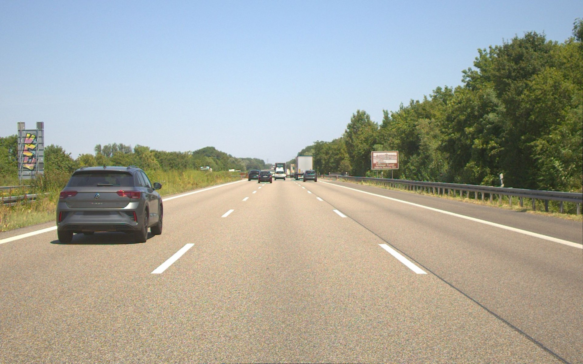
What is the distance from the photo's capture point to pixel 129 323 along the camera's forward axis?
33.1 feet

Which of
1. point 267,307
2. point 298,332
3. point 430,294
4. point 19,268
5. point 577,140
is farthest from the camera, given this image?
point 577,140

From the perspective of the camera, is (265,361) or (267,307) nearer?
(265,361)

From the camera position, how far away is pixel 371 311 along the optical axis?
11.0 meters

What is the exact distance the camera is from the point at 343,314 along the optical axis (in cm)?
1083

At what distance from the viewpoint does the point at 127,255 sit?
17.9 m

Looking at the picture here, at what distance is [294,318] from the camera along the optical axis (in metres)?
10.6

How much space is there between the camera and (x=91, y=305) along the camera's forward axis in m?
11.5

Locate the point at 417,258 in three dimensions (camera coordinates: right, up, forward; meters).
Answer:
(2.15, -1.34, 17.45)

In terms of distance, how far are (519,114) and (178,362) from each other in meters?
49.0

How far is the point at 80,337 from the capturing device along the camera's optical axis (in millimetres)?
9312

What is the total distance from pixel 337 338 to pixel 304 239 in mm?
12630

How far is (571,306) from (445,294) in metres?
1.60

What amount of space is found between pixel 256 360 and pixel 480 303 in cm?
428

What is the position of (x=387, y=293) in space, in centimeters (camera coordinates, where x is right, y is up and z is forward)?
(118, -138, 1253)

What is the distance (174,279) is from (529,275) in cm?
500

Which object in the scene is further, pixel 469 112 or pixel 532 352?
pixel 469 112

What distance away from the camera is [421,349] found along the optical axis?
28.6ft

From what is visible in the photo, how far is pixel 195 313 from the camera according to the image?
35.5ft

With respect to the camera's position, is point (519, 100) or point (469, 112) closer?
point (519, 100)

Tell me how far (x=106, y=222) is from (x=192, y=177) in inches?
2215

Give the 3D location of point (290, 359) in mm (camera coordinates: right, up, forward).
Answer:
(5, -1438, 8292)

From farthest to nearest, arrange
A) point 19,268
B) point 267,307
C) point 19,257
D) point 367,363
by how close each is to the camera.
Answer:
point 19,257, point 19,268, point 267,307, point 367,363
